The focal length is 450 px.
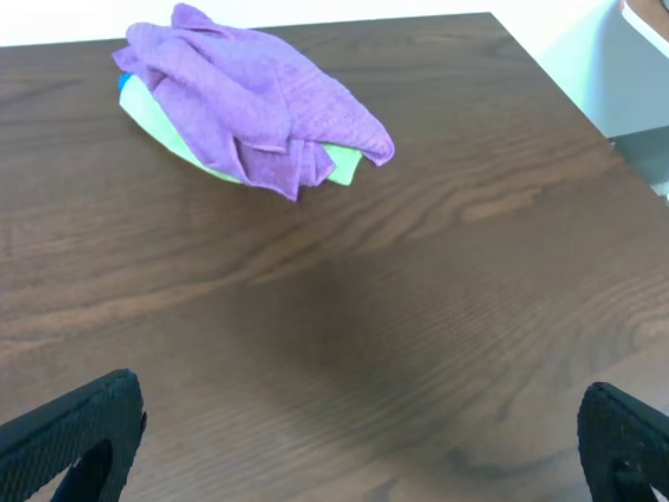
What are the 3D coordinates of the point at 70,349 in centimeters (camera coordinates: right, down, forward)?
(-19.0, 7.1, 33.5)

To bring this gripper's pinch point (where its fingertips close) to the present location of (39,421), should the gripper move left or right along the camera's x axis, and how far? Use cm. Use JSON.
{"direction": "left", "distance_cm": 5.0}

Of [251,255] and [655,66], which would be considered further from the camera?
[655,66]

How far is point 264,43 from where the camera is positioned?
0.427 metres

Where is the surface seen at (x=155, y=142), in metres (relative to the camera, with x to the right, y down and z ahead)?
(-0.174, -0.106, 0.450)

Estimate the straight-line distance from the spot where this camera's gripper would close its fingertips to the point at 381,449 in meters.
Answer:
0.261

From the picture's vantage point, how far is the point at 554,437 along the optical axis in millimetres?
352

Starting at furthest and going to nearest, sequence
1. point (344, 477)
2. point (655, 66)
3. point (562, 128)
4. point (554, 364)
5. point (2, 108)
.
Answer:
point (655, 66), point (562, 128), point (2, 108), point (554, 364), point (344, 477)

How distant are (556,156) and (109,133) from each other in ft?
1.635

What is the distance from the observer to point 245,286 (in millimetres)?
383

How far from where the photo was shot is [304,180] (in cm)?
42.1

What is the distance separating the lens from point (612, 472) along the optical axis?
0.081 m

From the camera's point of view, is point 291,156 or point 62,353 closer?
point 62,353

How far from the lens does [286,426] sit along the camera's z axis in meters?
0.329

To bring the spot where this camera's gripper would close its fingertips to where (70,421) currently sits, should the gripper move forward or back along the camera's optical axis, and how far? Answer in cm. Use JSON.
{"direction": "back", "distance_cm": 1.9}

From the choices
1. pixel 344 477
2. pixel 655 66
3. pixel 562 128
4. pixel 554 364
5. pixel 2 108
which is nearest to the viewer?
pixel 344 477

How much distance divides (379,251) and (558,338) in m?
0.181

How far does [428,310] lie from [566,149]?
1.026ft

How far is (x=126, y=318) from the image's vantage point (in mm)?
353

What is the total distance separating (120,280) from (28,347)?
75 millimetres

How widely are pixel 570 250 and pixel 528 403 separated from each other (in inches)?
7.18

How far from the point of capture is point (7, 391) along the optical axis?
31.5 cm

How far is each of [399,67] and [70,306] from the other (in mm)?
460

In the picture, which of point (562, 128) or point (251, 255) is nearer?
point (251, 255)

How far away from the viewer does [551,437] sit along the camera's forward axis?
1.156ft

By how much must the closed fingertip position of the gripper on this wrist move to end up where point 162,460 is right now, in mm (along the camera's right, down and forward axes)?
(-119, 105, 211)

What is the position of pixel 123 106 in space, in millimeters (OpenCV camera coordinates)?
(-202, -139, 443)
